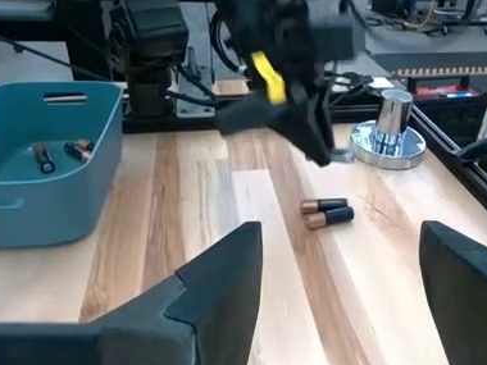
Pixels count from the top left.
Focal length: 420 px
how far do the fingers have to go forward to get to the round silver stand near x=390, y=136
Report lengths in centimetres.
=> 41.8
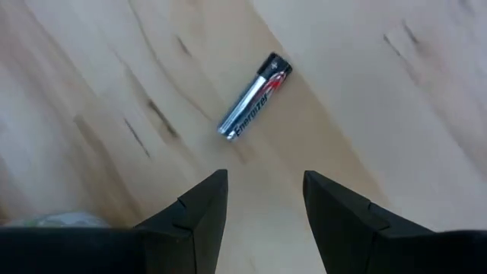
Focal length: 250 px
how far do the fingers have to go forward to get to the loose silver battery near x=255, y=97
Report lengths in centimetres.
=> 3.4
